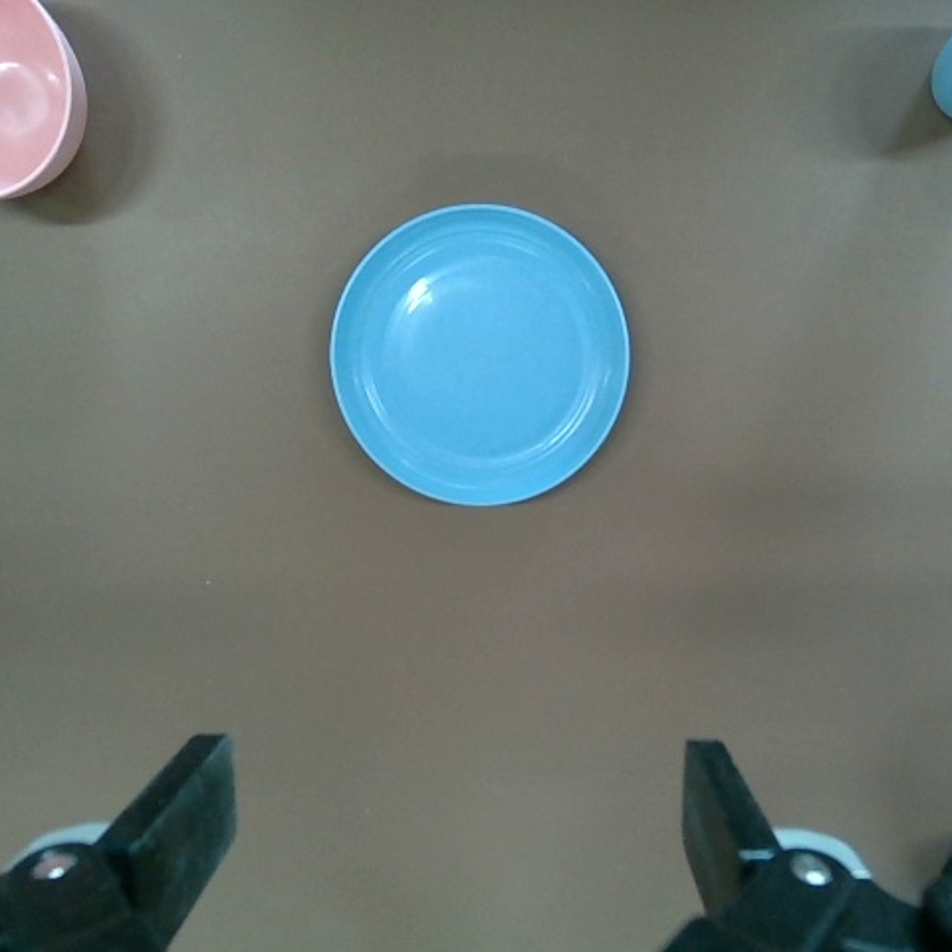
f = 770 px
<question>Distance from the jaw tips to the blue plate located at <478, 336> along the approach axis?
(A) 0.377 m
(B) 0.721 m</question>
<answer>A</answer>
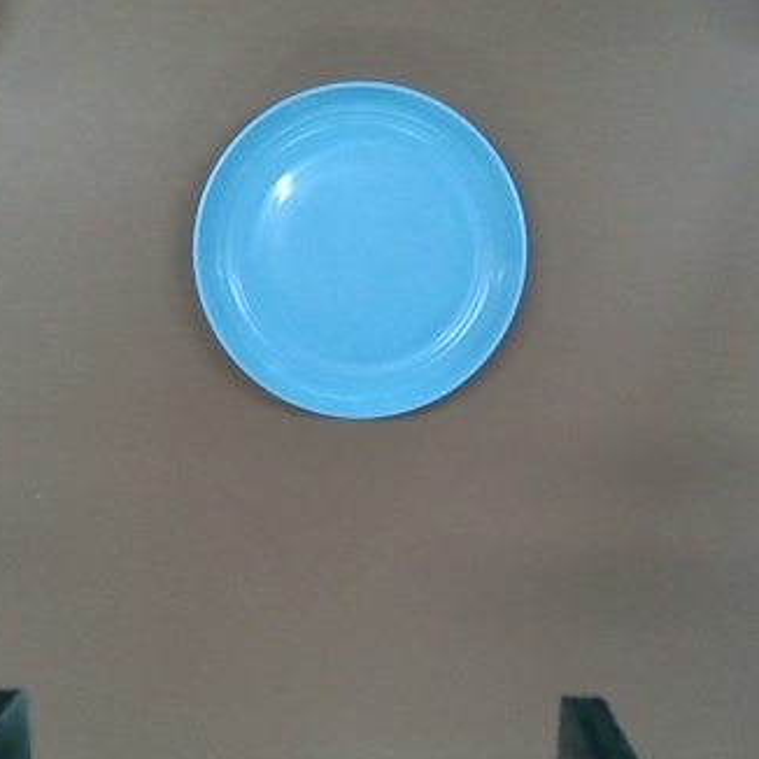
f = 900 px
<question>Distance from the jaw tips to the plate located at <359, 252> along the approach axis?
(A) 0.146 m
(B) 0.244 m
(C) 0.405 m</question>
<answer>C</answer>
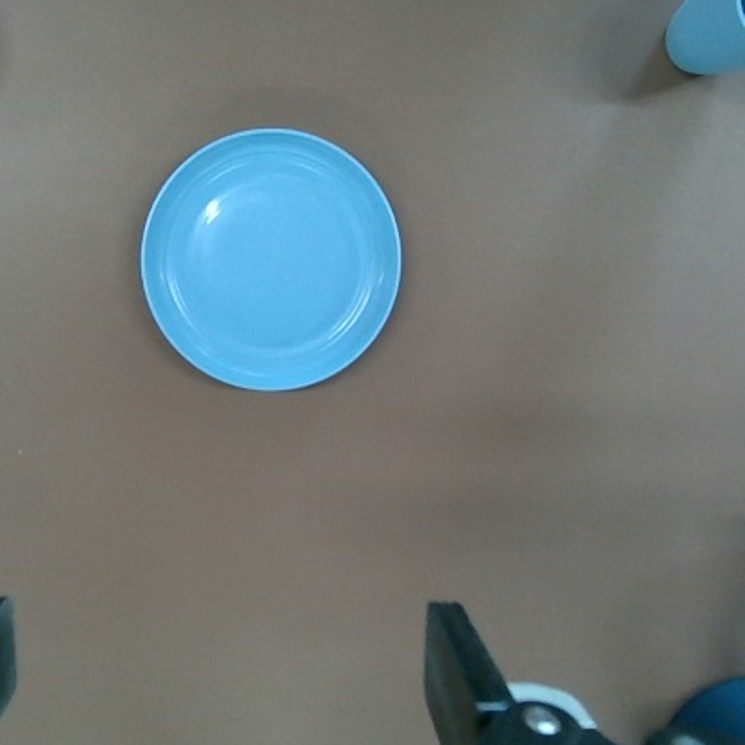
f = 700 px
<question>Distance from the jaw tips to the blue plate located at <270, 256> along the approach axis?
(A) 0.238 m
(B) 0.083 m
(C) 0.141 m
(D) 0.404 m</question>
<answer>D</answer>
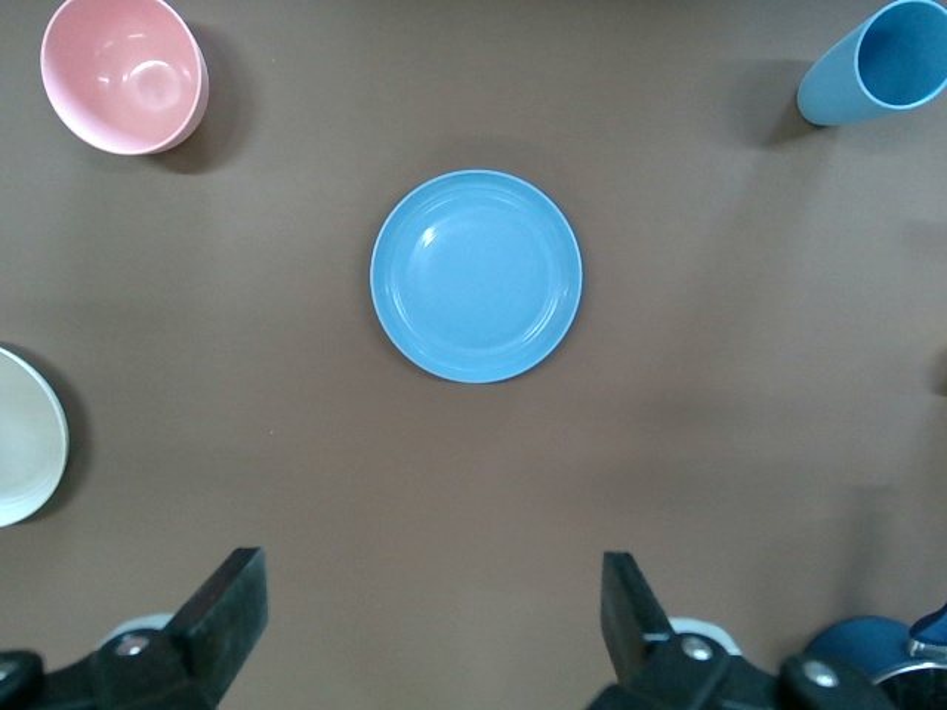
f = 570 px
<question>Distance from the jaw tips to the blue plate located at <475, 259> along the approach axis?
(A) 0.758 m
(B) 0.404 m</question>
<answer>B</answer>
